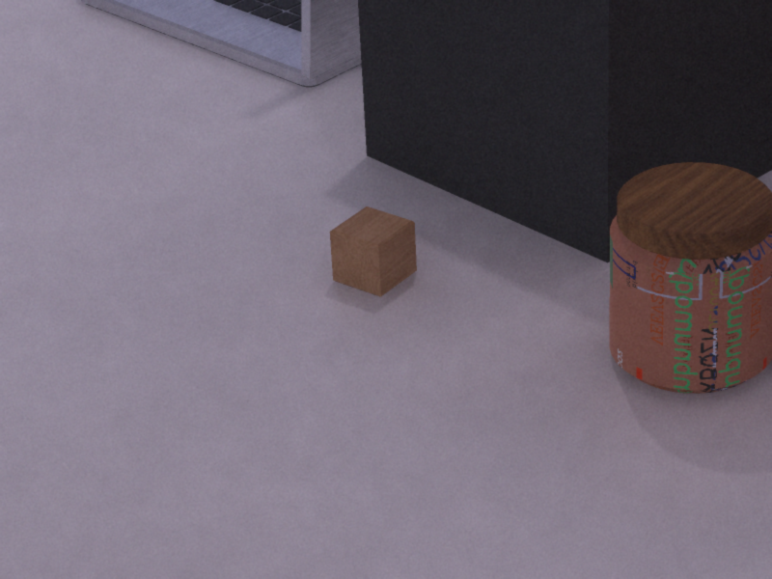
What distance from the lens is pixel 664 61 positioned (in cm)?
127.0

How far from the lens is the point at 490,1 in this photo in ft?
4.218

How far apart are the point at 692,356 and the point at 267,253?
284 mm

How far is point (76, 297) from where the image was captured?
1.295 m

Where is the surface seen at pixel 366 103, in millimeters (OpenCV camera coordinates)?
(-12, -114, 1406)

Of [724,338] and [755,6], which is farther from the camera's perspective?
[755,6]

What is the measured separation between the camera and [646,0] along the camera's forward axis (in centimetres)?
123.9

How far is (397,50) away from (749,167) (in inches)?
8.75

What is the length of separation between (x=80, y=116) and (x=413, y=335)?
14.12 inches

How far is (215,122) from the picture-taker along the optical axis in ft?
4.851

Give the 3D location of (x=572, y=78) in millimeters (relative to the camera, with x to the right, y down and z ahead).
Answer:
(103, -116, 1261)

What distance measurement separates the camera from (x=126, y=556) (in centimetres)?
108.5

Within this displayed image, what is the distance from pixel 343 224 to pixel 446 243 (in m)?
0.075

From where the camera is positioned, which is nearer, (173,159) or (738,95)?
(738,95)

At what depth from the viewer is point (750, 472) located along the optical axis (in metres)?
1.120

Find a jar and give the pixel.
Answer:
(692, 277)

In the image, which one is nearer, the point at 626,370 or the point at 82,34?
the point at 626,370

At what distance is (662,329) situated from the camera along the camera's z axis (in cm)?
116.1
